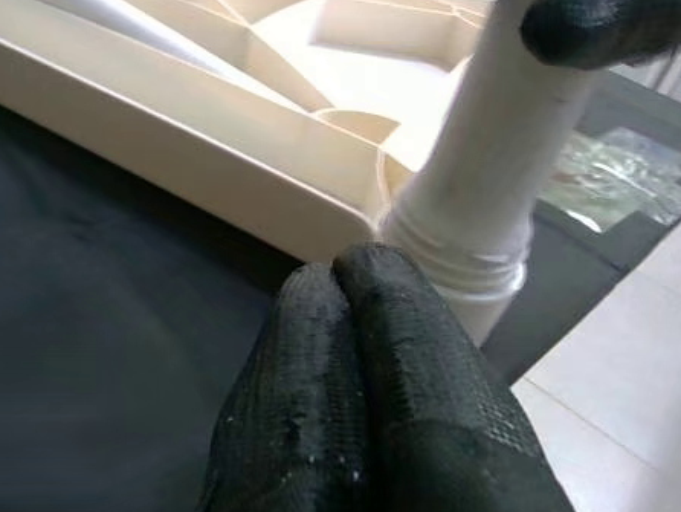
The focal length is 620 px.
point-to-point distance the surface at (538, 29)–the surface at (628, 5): 2 cm
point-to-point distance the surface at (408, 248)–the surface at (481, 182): 3 cm
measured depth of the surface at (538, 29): 15 cm
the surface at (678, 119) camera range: 53 cm
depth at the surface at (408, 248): 22 cm
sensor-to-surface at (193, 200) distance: 28 cm
